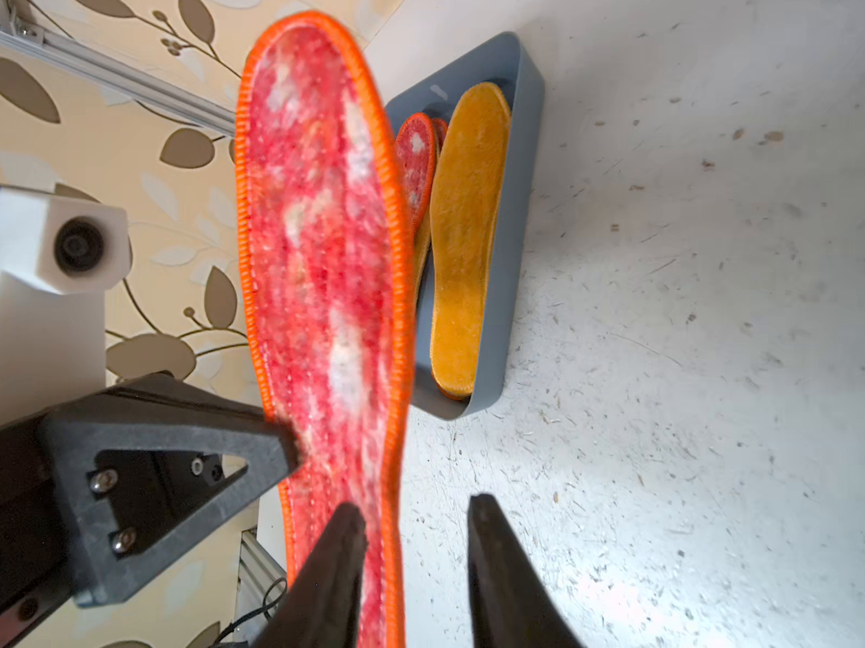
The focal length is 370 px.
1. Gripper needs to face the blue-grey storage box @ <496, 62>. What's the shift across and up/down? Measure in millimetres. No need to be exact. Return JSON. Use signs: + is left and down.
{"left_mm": -67, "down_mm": -124}
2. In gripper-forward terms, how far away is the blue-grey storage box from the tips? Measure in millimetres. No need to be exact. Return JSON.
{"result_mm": 284}
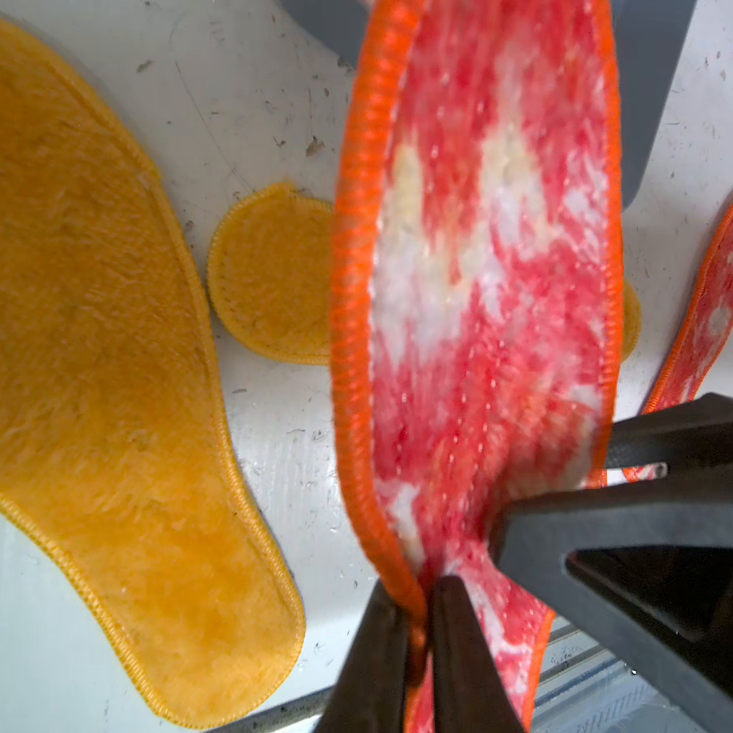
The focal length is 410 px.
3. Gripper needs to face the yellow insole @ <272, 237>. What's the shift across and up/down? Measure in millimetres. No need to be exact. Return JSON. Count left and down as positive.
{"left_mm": 54, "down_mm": -59}
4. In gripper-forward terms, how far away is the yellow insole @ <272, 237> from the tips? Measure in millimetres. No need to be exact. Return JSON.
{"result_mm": 93}
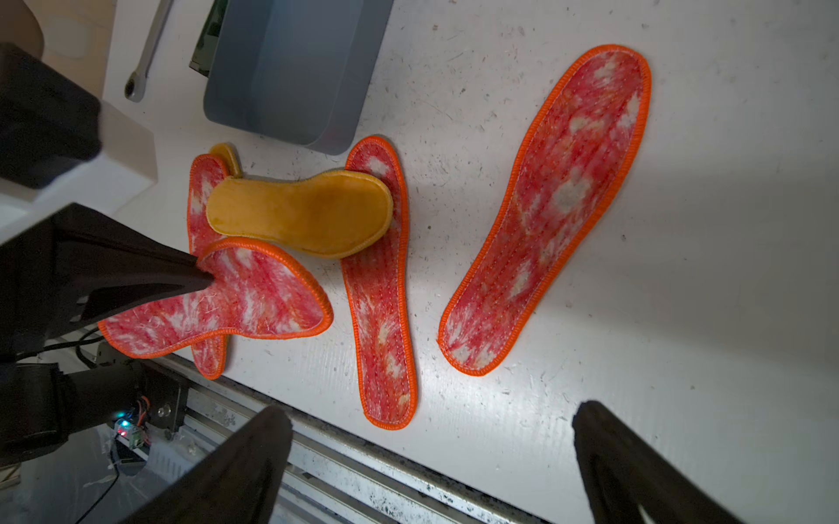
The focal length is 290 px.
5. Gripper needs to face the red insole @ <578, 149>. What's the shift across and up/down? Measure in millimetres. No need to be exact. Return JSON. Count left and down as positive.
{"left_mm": -105, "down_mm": -58}
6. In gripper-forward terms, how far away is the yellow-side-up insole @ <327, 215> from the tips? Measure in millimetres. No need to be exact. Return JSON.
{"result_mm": 202}
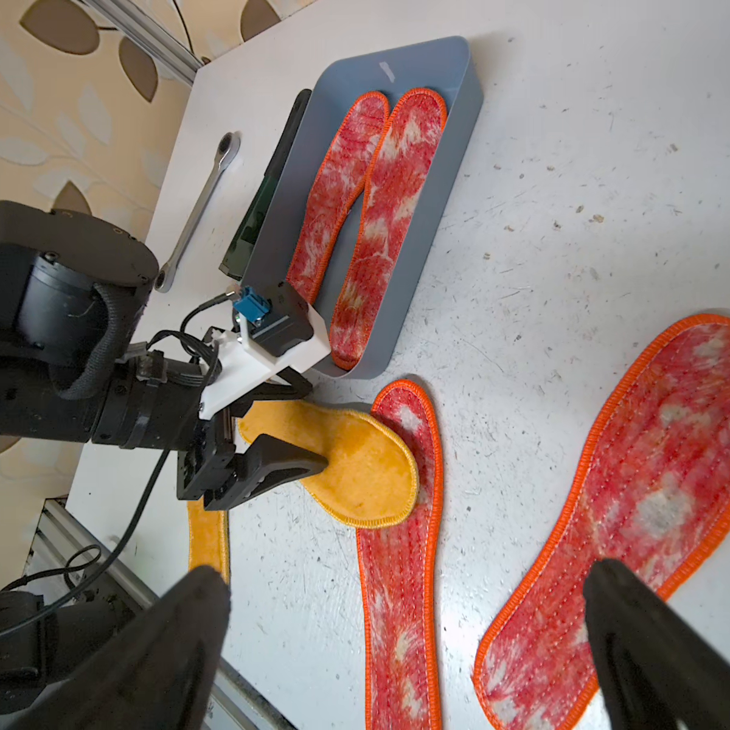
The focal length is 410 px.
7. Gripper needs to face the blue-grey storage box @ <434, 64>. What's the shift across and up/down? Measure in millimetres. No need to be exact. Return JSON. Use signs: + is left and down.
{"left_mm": -28, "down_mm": -140}
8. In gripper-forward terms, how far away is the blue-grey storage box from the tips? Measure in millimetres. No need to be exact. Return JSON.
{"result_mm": 351}
